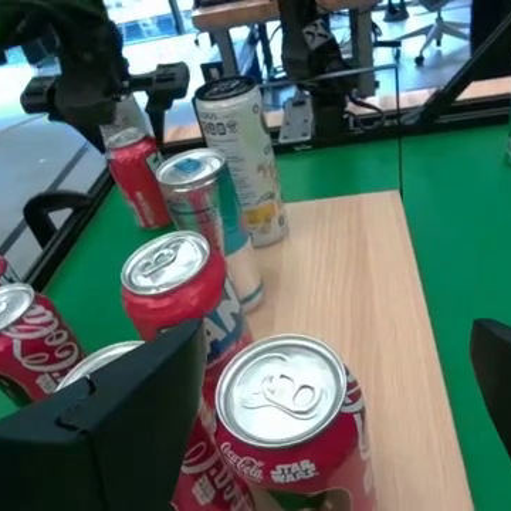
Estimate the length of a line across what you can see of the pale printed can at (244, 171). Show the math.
Real span ≈ 16.1 cm
Endpoints: (222, 80), (263, 245)
Span in the image = √((263 − 222)² + (245 − 80)²) = 170 px
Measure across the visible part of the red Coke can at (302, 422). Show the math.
Real span ≈ 5.9 cm
Endpoints: (217, 422), (365, 422)
Span in the image = 365 − 217 = 148 px
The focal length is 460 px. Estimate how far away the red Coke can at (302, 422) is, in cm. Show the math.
Depth = focal length × real span ÷ span in the image = 460 × 5.9 ÷ 148 = 18.3 cm
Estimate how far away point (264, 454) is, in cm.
17.1
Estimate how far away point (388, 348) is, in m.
0.354
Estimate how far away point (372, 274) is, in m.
0.421
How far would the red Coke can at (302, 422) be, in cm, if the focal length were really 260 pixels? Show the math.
Depth = focal length × real span ÷ span in the image = 260 × 5.9 ÷ 148 = 10.4 cm
